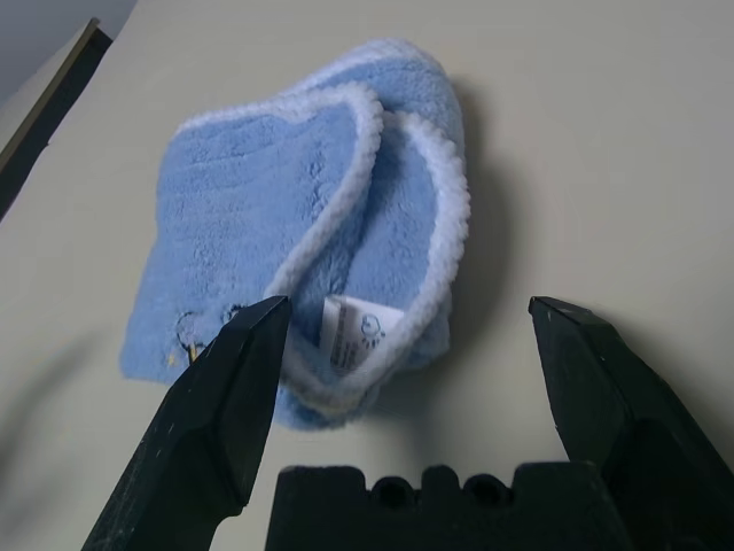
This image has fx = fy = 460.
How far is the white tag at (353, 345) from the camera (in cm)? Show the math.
Physical size ≈ 2.1 cm
Endpoints: (347, 372), (365, 301)
Size in the image = √((365 − 347)² + (372 − 301)²) = 73 px
Distance from the camera = focal length × physical size ÷ size in the image = 460 × 2.1 ÷ 73 = 13.2 cm
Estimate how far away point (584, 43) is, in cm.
16.2
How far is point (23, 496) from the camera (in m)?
0.25
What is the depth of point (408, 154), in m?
0.14
